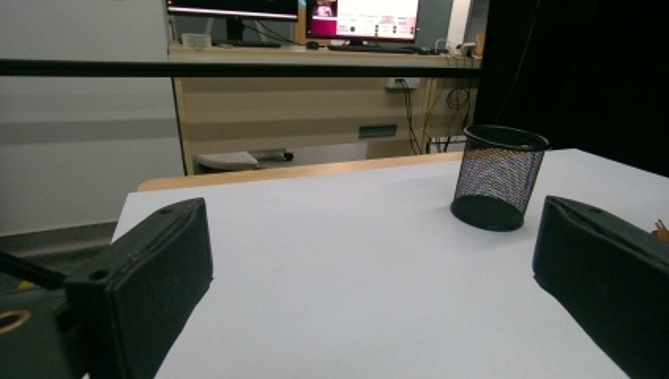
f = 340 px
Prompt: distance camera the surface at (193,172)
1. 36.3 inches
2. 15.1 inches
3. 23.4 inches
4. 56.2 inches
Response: 4

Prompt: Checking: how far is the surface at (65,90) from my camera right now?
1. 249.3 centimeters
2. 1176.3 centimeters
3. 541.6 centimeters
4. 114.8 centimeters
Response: 4

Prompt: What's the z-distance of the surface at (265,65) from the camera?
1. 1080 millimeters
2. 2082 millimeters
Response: 1

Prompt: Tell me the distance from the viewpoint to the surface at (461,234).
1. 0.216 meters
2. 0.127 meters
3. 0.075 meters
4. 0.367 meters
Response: 4

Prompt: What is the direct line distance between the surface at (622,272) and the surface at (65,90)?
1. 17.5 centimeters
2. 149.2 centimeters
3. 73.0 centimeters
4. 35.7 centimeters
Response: 2

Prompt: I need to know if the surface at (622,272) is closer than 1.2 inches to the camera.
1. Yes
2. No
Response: 2

